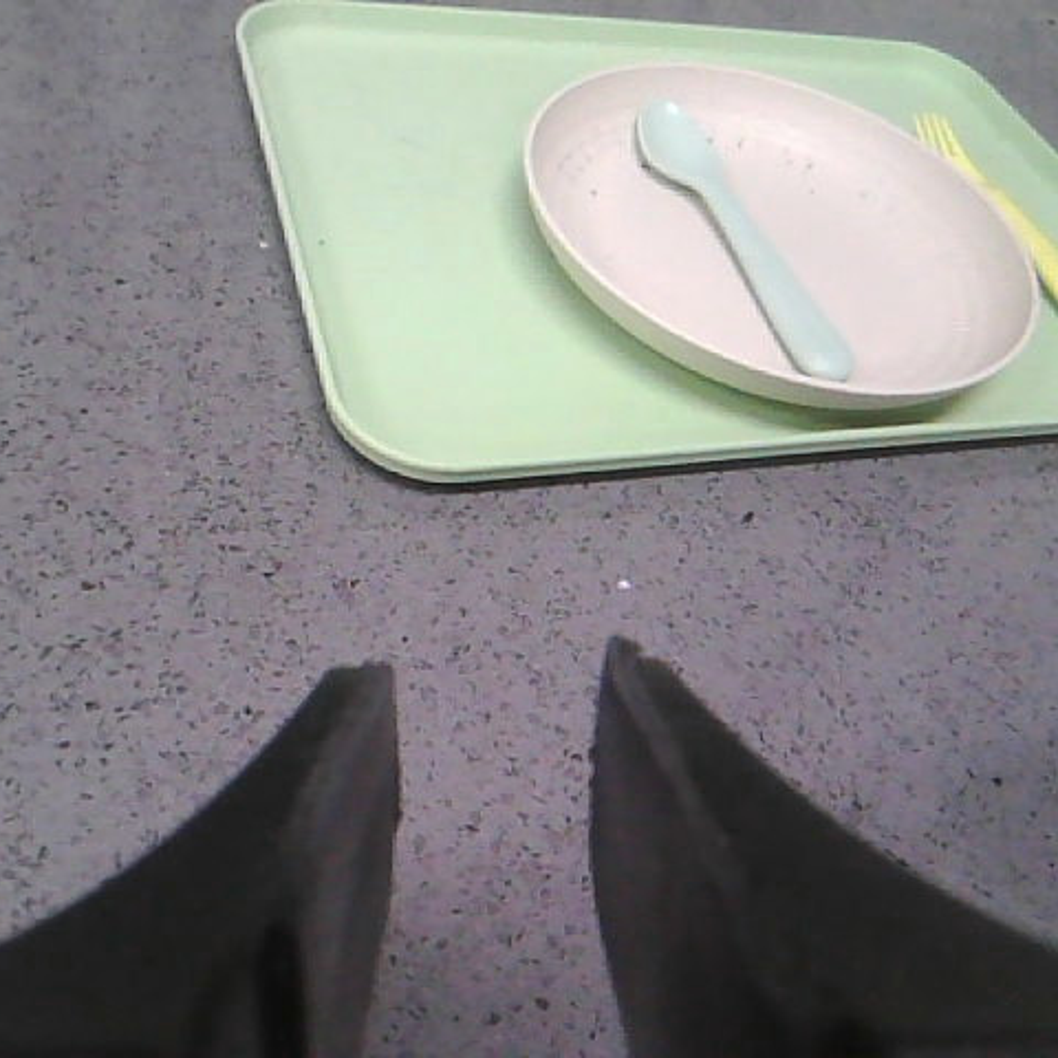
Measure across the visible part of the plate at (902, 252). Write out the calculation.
Actual size ≈ 19.3 cm
Edges: (525, 138), (1027, 339)
Apparent size = √((1027 − 525)² + (339 − 138)²) = 541 px
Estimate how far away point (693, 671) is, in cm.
29.6
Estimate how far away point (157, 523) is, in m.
0.291
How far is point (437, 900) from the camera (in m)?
0.242
